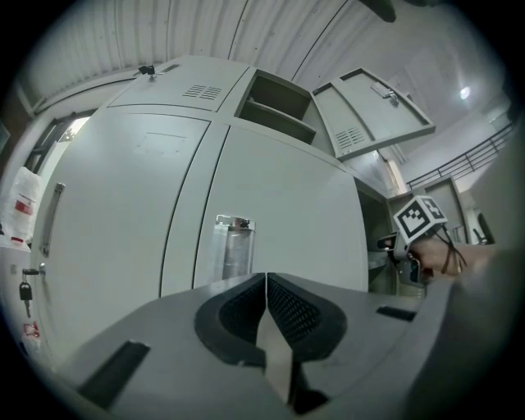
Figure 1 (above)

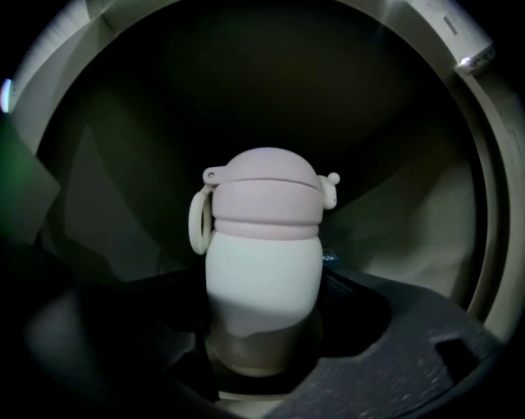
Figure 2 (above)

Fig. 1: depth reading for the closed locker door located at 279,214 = 15.2 centimetres
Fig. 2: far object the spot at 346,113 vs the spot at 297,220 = The spot at 346,113
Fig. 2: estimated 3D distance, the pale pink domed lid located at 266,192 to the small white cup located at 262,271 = 3.3 centimetres
